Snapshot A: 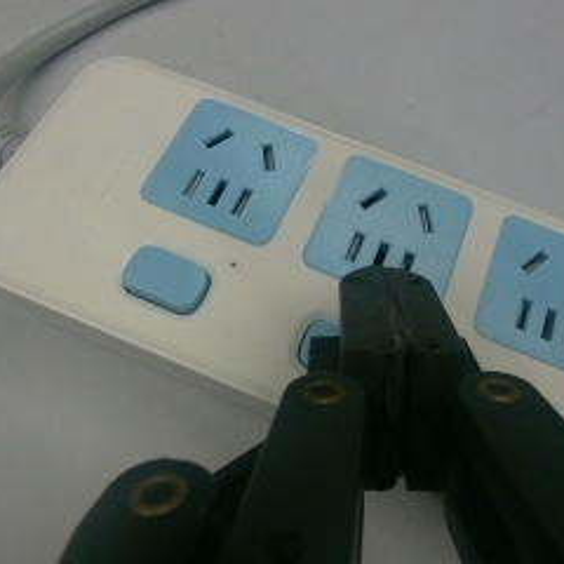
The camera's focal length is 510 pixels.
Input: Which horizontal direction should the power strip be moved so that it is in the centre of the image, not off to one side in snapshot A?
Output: right
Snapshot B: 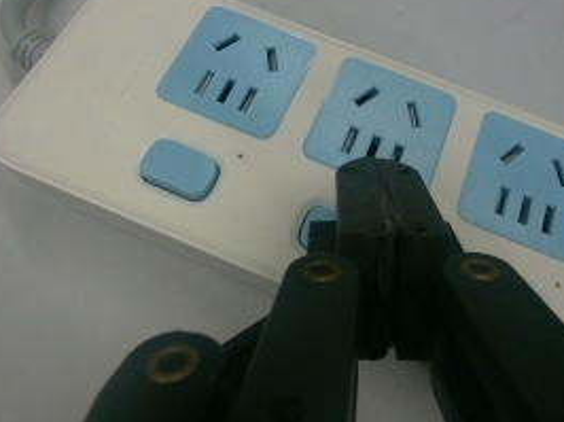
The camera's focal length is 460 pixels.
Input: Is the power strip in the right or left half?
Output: left
